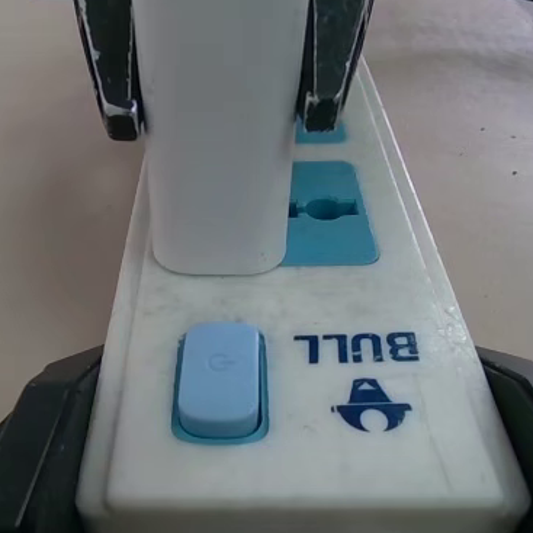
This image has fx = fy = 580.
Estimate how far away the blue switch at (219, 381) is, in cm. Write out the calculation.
Real size: about 1.2 cm
Opposite edges: (176, 381), (263, 381)
Apparent size = 263 - 176 = 87 px
Distance from the camera = focal length * real size / apparent size = 580 * 1.2 / 87 = 8.0 cm
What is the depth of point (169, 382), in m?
0.09
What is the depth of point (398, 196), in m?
0.12
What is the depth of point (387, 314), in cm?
9.3
